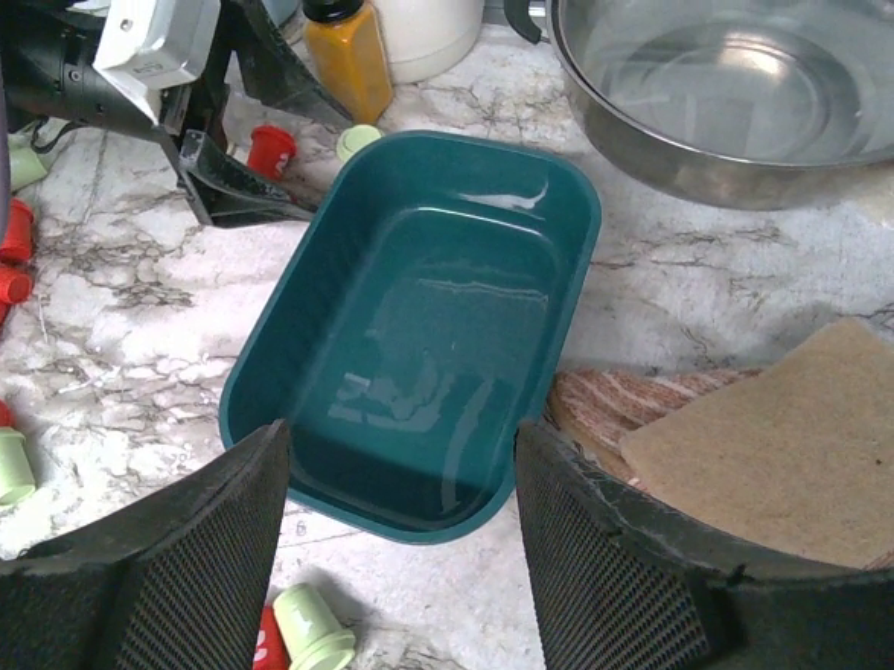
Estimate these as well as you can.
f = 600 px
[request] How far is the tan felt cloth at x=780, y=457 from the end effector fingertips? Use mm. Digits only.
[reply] 224
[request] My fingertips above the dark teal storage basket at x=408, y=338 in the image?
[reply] no
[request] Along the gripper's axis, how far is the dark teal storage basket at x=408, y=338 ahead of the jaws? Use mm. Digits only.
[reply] 186
